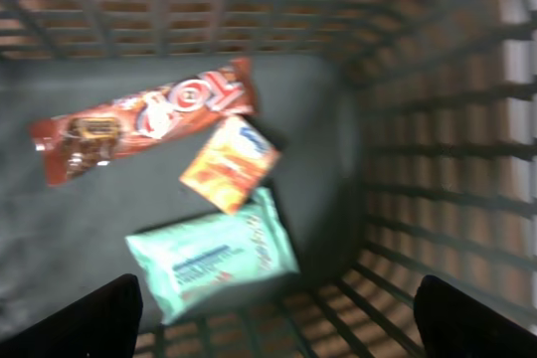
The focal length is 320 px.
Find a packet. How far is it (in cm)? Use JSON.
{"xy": [85, 138], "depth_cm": 24.6}
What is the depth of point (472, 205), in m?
0.215
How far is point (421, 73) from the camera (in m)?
0.228
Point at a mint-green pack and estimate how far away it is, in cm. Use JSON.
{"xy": [217, 252], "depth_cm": 28.4}
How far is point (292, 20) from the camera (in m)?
0.227
